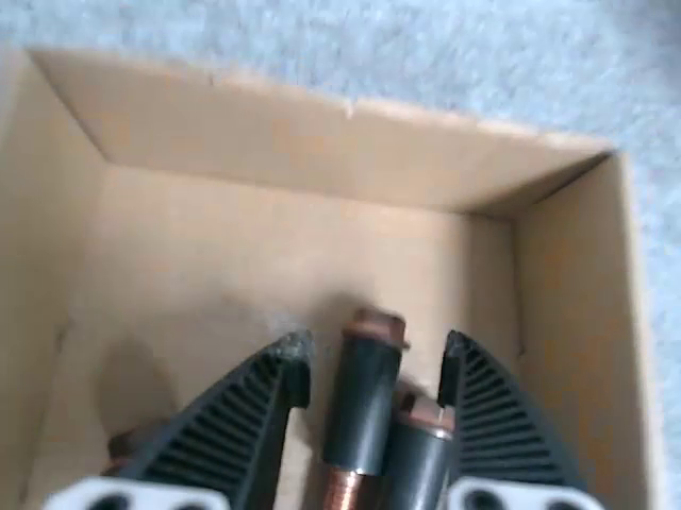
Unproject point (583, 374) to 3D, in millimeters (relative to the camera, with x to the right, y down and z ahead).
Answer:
(61, 32, 129)

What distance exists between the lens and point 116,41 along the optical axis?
169mm

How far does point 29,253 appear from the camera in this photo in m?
0.118

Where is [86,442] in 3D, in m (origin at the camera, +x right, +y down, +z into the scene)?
(-0.073, 0.051, 0.132)

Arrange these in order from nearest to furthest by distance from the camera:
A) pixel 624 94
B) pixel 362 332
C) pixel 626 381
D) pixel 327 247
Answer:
pixel 626 381, pixel 362 332, pixel 327 247, pixel 624 94

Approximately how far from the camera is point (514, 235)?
173 millimetres

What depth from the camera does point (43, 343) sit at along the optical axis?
0.129 m

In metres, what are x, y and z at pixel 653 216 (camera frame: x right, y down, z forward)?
(0.119, -0.016, 0.192)

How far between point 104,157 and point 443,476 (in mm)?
139

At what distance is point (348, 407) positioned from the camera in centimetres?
13.1

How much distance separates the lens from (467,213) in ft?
0.571

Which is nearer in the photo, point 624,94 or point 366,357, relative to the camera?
point 366,357

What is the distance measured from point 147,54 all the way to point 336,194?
0.274ft

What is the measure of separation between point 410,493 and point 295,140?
0.100 m

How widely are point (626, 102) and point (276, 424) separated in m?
0.198

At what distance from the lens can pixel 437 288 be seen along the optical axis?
0.538 ft

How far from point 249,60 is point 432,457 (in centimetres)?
14.8

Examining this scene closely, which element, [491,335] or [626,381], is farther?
[491,335]

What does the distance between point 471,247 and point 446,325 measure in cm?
3.0

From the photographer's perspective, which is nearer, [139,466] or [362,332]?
[139,466]

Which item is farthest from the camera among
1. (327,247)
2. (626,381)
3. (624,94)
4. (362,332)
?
(624,94)

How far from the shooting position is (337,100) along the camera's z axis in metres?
0.121

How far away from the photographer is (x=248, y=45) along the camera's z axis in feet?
0.588
